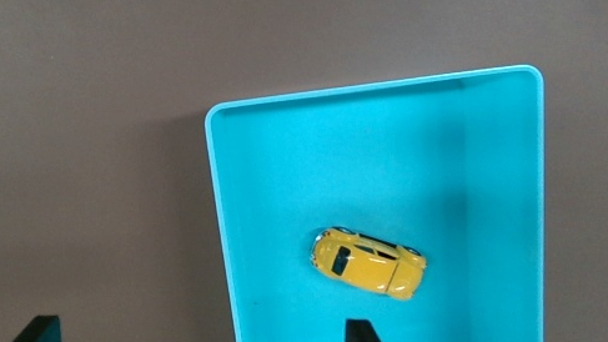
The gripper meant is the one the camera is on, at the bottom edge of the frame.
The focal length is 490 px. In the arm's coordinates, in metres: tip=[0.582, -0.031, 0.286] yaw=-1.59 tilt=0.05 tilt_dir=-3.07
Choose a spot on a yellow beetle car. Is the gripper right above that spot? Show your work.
Yellow beetle car: pixel (376, 265)
Where the gripper would land: (220, 193)
Offset right in the image ~ 0.135 m
Offset up in the image ~ -0.082 m
Image right, in the arm's axes = (cos(yaw), sin(yaw)) = (cos(-1.59), sin(-1.59)) = (-0.019, -1.000)
Image up, in the arm's axes = (-sin(yaw), cos(yaw)) = (1.000, -0.019)
Move = offset right * image right + offset up * image up = 0.135 * (-0.019, -1.000) + (-0.082) * (1.000, -0.019) = (-0.085, -0.133) m
New position = tip + move = (0.582, -0.031) + (-0.085, -0.133) = (0.497, -0.164) m
Distance to move = sqrt((-0.085)**2 + (-0.133)**2) = 0.158 m
Lined up (within 0.02 m)? 0.158 >= 0.02, so no
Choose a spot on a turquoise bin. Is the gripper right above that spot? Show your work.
Turquoise bin: pixel (426, 164)
Where the gripper would land: (220, 193)
Offset right in the image ~ 0.189 m
Offset up in the image ~ 0.002 m
Image right, in the arm's axes = (cos(yaw), sin(yaw)) = (cos(-1.59), sin(-1.59)) = (-0.019, -1.000)
Image up, in the arm's axes = (-sin(yaw), cos(yaw)) = (1.000, -0.019)
Move = offset right * image right + offset up * image up = 0.189 * (-0.019, -1.000) + 0.002 * (1.000, -0.019) = (-0.002, -0.189) m
New position = tip + move = (0.582, -0.031) + (-0.002, -0.189) = (0.580, -0.220) m
Distance to move = sqrt((-0.002)**2 + (-0.189)**2) = 0.189 m
Lined up (within 0.02 m)? 0.189 >= 0.02, so no
